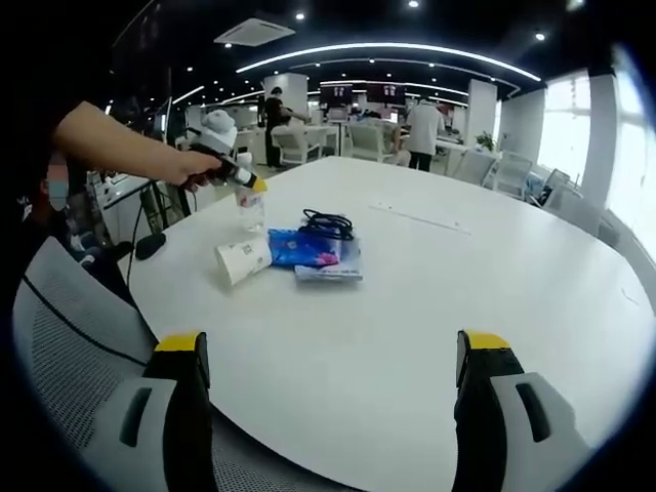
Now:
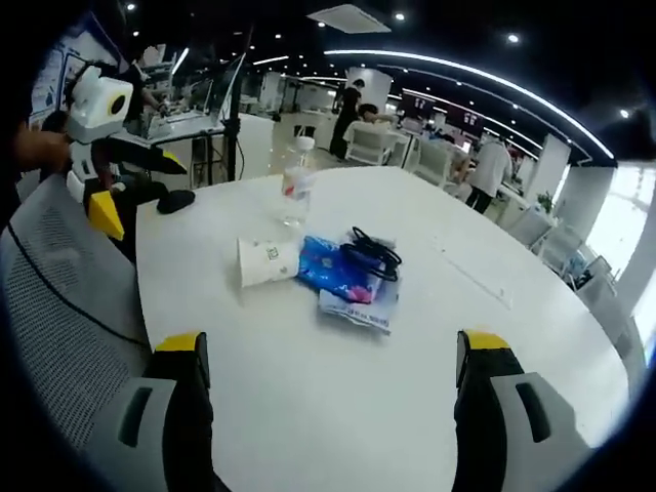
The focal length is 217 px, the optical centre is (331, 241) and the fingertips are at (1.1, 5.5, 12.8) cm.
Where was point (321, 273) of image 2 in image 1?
[290, 254]
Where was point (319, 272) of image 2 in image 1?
[289, 253]
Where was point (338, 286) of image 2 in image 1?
[308, 258]
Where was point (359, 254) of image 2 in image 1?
[315, 227]
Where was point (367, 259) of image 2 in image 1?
[323, 229]
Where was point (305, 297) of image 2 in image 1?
[284, 276]
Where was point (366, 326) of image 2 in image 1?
[340, 279]
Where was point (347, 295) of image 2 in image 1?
[317, 262]
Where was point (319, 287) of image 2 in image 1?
[293, 265]
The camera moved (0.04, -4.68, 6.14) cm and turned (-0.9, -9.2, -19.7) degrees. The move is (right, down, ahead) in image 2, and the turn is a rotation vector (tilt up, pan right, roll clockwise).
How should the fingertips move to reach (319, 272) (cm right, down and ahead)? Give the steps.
Same point in image 1: (289, 253)
Lens distortion: small
Corrected for the turn = (289, 253) rotated by (0.9, 9.2, 19.7) degrees = (323, 241)
Parallax in y = 241 - 272 = -31 px
Pixels from centre = 241 - 241 = 0 px
Depth = (focal length × move down - pixels from centre × move ahead) / parallax = (217 × (-4.68) - 0 × 6.14) / (-31) = (-1015.56 - 0) / (-31) = -1015.56 / (-31) = 32.8 cm
Right of the camera = (x - centre x) × depth / focal length = (319 - 331) × 32.8 / 217 = -1.8 cm
Down from the camera = (y - centre y) × depth / focal length = (272 - 241) × 32.8 / 217 = 4.7 cm
From the fingertips = (right, down, depth) - fingertips = (-1.8, 4.7, 32.8) - (1.1, 5.5, 12.8) = (-2.9, -0.8, 20.0) cm
Would the fingertips close on that exact spot? no
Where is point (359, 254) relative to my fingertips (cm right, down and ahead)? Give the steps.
Same point in image 1: (315, 227)
Lens distortion: small
Corrected for the turn = (315, 227) rotated by (0.9, 9.2, 19.7) degrees = (356, 225)
Parallax in y = 225 - 254 = -29 px
Pixels from centre = 225 - 241 = -16 px
Depth = (focal length × move down - pixels from centre × move ahead) / parallax = (217 × (-4.68) - (-16) × 6.14) / (-29) = (-1015.56 - (-98.24)) / (-29) = -917.32 / (-29) = 31.6 cm
Right of the camera = (x - centre x) × depth / focal length = (359 - 331) × 31.6 / 217 = 4.1 cm
Down from the camera = (y - centre y) × depth / focal length = (254 - 241) × 31.6 / 217 = 1.9 cm
From the fingertips = (right, down, depth) - fingertips = (4.1, 1.9, 31.6) - (1.1, 5.5, 12.8) = (3.0, -3.6, 18.8) cm
Would the fingertips close on that exact spot? no
